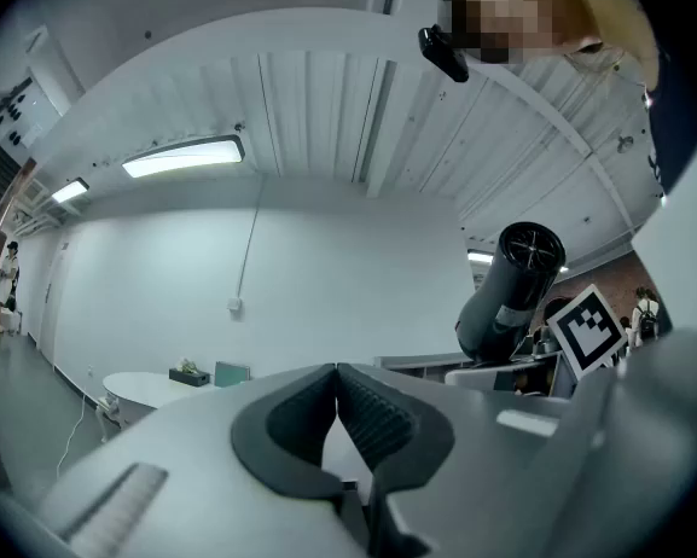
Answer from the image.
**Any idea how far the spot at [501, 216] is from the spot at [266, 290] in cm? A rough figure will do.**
255

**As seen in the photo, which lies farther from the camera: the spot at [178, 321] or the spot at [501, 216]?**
spot at [501, 216]

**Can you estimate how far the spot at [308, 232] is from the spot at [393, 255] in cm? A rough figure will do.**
71

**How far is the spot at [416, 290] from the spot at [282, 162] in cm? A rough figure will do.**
164

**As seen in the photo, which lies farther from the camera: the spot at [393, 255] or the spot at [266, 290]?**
spot at [393, 255]

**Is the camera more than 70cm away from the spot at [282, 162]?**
Yes

